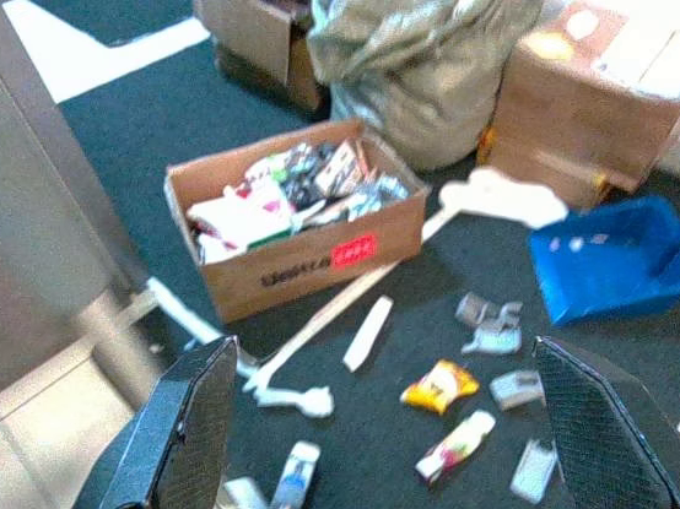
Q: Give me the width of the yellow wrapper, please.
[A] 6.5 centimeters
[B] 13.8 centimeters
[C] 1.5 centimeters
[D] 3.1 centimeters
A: [A] 6.5 centimeters
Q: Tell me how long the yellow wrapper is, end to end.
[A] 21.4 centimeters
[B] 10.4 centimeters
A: [B] 10.4 centimeters
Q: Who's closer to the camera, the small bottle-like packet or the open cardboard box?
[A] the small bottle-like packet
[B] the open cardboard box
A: [A] the small bottle-like packet
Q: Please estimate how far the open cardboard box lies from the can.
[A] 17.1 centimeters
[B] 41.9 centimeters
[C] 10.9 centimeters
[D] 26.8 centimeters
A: [B] 41.9 centimeters
